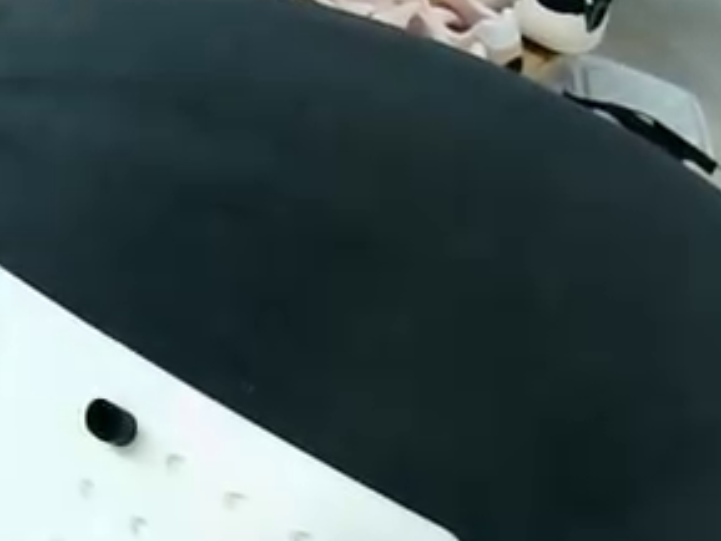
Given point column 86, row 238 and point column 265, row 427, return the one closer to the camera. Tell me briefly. Point column 265, row 427.
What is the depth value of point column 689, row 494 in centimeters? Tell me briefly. Roughly 12.8 cm from the viewpoint.
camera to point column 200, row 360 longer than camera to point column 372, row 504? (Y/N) Y.
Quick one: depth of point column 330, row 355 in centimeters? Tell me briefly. Depth: 14.7 cm.
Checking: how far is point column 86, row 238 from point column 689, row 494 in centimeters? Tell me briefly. Looks like 21.6 cm.
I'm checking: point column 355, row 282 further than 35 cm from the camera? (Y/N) N.
